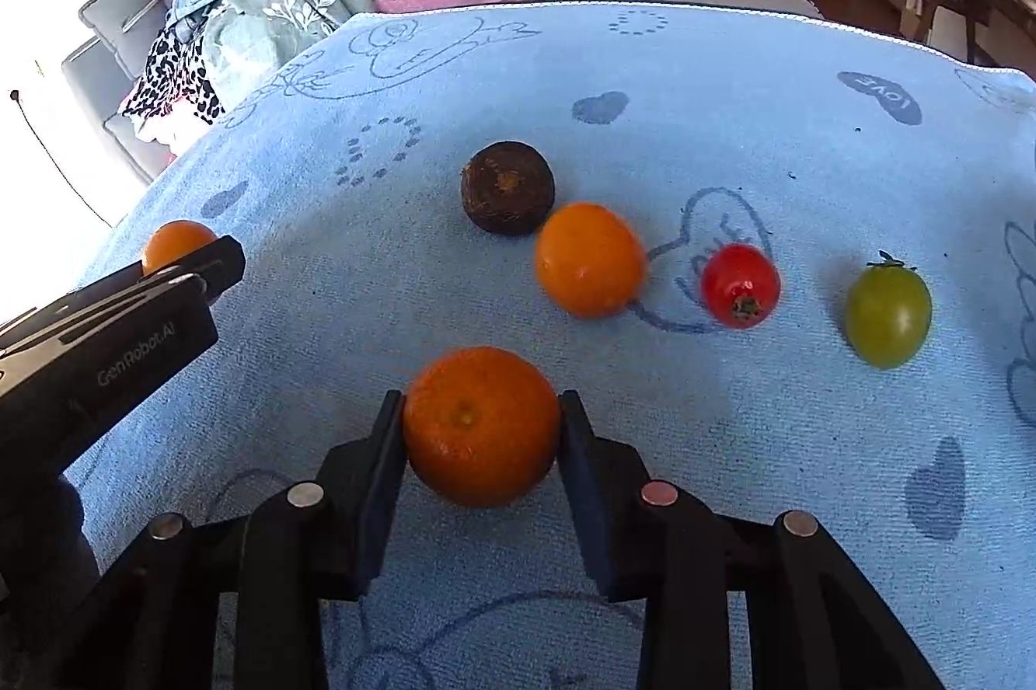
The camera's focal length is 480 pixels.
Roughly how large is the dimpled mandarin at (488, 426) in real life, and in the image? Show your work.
Actual size ~ 3.5 cm
Edges: (403, 432), (558, 422)
Size in pixels = sqrt((558 - 403)**2 + (432 - 422)**2) = 155 px
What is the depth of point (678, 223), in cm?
18.9
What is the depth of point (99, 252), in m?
0.273
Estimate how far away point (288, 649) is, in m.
0.043
